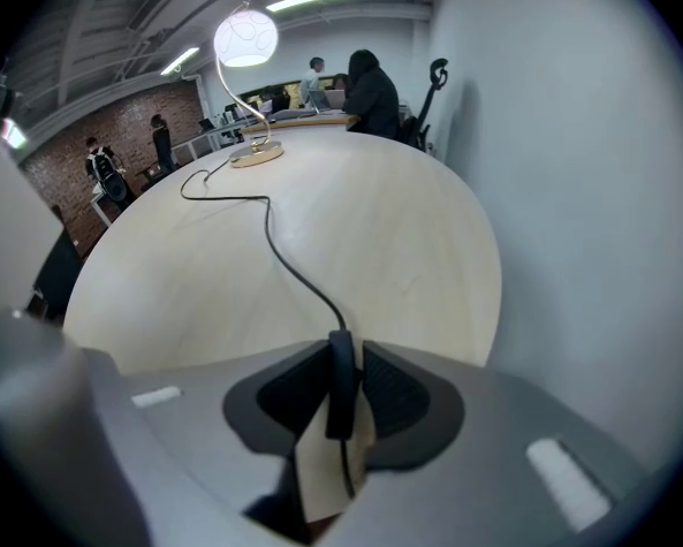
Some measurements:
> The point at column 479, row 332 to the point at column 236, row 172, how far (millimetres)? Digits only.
523
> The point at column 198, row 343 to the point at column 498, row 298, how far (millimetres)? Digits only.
266
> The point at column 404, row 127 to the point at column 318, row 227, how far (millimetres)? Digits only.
1354
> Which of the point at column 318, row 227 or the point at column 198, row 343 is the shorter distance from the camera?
point at column 198, row 343
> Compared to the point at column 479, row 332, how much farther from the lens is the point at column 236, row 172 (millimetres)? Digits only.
229
